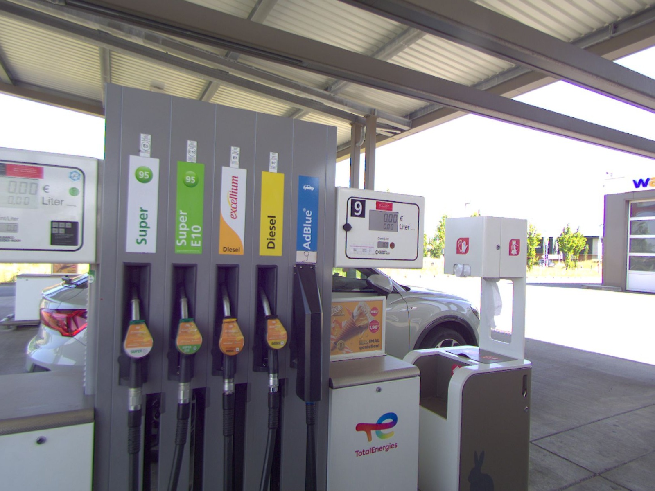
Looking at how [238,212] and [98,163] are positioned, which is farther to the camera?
[238,212]

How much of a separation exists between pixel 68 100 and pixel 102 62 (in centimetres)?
17

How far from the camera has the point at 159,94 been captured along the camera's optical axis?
1472 millimetres

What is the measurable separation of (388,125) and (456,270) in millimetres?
1121

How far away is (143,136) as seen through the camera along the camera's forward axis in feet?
4.35

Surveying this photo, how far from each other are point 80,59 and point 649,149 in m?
5.02

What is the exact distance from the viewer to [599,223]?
1735 centimetres

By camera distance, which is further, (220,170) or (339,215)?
(339,215)

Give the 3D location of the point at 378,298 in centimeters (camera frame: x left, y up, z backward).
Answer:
(-47, -47, -375)

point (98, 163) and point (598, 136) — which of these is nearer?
point (98, 163)

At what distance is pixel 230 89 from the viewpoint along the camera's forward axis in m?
1.53

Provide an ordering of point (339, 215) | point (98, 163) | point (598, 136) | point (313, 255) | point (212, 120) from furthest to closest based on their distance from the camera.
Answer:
point (598, 136) → point (339, 215) → point (313, 255) → point (212, 120) → point (98, 163)

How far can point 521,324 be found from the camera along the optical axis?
827 centimetres

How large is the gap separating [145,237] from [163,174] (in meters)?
0.23

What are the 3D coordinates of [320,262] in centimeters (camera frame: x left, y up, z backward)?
(3, -7, -163)

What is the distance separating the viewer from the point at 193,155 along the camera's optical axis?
61.2 inches

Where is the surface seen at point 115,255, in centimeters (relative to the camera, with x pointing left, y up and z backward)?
(69, -3, -128)

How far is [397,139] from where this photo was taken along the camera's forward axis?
1867mm

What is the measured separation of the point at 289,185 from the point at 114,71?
0.71 metres

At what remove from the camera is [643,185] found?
52.5ft

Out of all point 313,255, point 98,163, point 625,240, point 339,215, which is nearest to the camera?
point 98,163

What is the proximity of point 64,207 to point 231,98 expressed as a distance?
28.1 inches

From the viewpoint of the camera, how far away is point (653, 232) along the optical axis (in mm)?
15861
